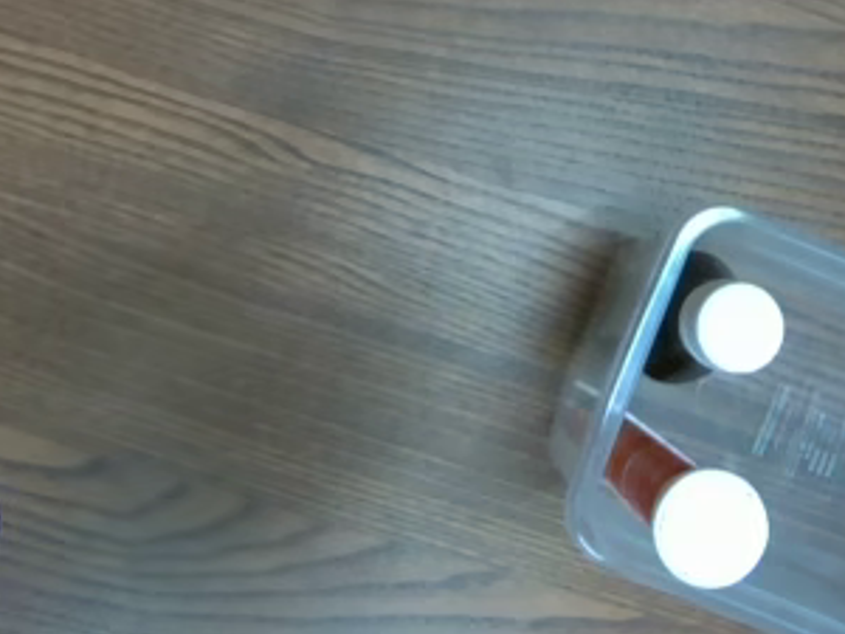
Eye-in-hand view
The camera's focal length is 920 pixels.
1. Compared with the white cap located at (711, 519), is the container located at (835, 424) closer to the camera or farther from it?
farther
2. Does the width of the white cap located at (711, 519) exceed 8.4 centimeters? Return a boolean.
False
